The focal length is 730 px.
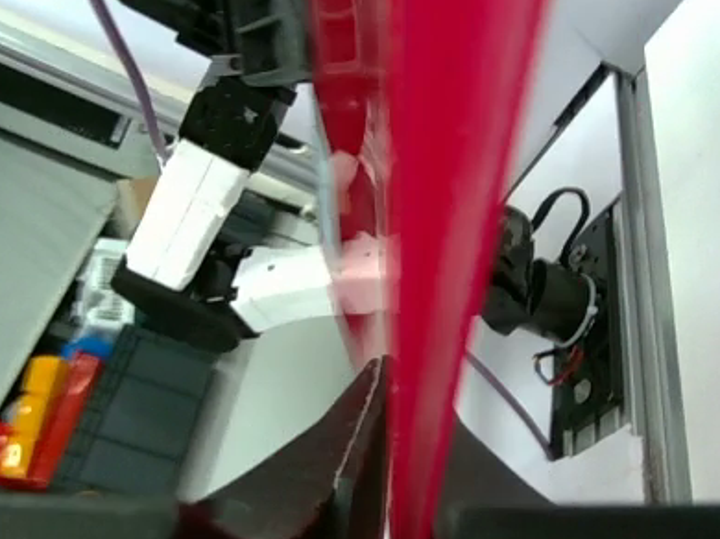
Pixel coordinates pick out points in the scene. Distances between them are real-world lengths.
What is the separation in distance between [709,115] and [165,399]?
2.32 metres

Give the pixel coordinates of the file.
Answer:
[469,115]

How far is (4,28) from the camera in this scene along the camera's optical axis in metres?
0.82

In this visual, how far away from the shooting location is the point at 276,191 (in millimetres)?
868

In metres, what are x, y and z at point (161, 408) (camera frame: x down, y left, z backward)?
(0.485, 0.684, -2.570)

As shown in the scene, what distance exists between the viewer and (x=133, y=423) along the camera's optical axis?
2.53 m

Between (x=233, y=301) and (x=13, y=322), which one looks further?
(x=13, y=322)

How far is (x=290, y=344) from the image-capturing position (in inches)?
109.01

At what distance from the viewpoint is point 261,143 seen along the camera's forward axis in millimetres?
485

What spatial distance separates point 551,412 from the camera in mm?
609

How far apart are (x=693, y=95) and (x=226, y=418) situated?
2258mm

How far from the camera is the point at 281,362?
273.3 centimetres

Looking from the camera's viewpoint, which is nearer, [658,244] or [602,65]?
[658,244]

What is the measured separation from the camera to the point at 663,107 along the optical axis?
2.062 feet

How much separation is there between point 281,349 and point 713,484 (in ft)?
7.91

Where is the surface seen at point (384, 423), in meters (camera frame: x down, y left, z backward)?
(0.023, -0.004, -0.107)

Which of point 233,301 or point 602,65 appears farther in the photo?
point 602,65

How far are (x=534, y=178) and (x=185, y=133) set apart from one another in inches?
19.50
